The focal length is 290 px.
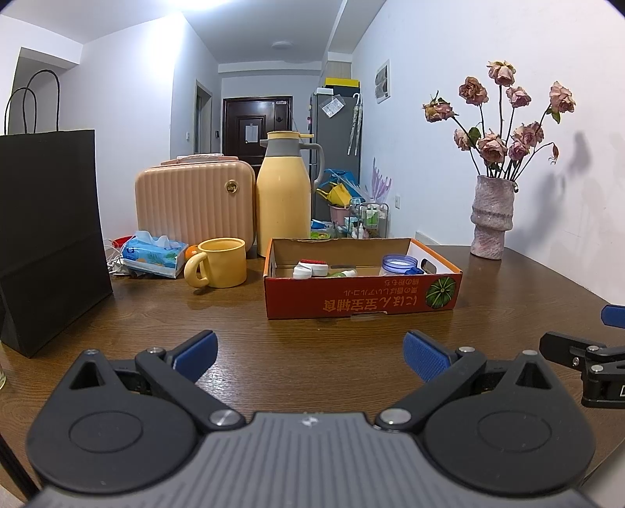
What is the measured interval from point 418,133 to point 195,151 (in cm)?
289.7

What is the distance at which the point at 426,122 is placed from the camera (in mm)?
1527

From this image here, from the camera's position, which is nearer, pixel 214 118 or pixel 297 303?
pixel 297 303

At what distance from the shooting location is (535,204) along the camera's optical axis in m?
0.75

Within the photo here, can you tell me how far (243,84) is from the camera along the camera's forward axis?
4.17 metres

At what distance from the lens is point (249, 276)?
0.61 metres

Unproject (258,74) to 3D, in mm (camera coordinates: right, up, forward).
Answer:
(-880, 3110, 4117)

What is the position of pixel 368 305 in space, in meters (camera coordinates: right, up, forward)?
(0.090, -0.070, 0.447)

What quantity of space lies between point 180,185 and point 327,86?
304.8cm

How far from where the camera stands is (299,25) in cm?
268.8

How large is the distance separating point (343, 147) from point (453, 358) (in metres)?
3.29

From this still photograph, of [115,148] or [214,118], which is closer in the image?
[115,148]

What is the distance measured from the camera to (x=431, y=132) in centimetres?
148.3

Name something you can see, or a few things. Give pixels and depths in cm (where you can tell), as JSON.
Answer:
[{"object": "peach case", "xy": [195, 201], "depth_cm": 64.6}, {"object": "wooden table", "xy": [313, 360], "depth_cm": 35.1}, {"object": "orange cardboard box", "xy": [363, 295], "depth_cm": 43.9}, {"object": "yellow thermos", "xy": [284, 194], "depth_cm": 67.4}, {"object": "black paper bag", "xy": [46, 235]}, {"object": "yellow mug", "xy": [218, 263], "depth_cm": 52.9}]

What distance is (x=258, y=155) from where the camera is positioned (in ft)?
15.03

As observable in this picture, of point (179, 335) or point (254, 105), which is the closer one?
point (179, 335)

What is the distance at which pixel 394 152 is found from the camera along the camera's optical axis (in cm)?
211.9

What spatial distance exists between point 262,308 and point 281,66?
4757 millimetres
